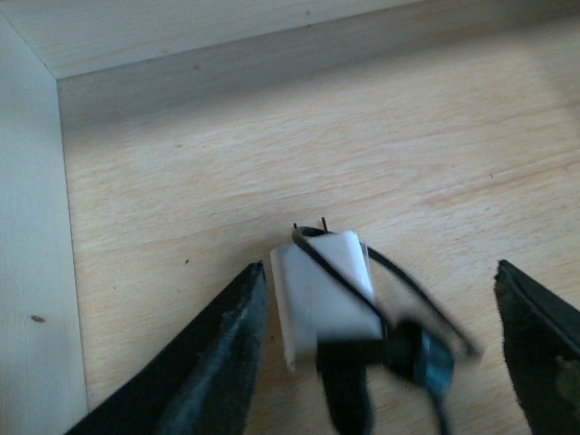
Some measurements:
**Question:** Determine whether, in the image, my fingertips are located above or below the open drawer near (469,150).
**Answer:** below

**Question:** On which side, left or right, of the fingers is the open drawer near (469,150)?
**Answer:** right

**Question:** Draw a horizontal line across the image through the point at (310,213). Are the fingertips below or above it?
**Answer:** below

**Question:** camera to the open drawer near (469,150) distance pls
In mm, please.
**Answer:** approx. 235 mm

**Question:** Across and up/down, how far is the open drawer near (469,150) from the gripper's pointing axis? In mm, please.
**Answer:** right 68 mm, down 24 mm

